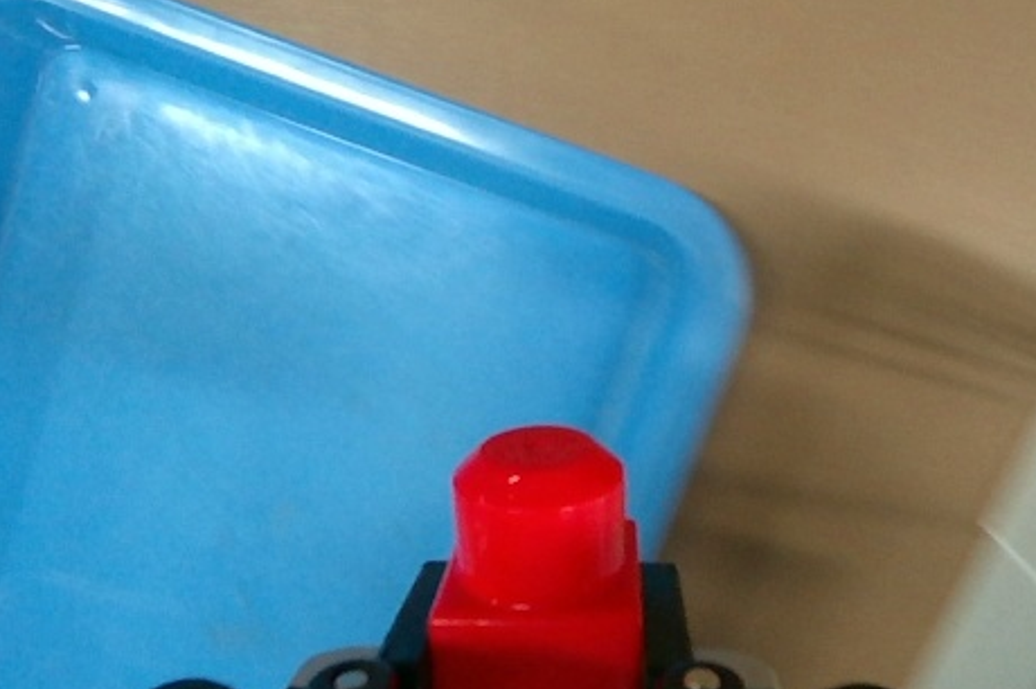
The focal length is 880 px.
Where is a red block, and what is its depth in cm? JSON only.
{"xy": [537, 629], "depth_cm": 12.7}
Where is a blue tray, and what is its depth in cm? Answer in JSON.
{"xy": [217, 284], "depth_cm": 28.7}
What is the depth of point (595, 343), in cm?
29.4
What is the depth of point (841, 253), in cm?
29.1
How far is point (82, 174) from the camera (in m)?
0.280
